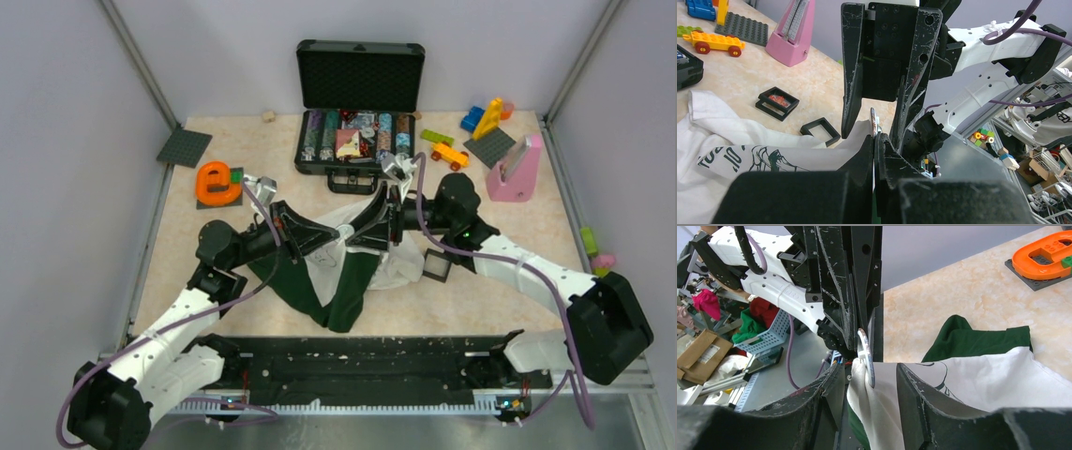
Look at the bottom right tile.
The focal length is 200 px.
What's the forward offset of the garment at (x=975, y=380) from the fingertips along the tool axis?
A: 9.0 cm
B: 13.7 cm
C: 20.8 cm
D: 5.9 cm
A
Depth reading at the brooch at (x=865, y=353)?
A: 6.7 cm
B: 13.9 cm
B
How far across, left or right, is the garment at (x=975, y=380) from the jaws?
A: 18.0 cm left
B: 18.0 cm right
B
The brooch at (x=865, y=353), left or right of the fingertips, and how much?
0.2 cm left
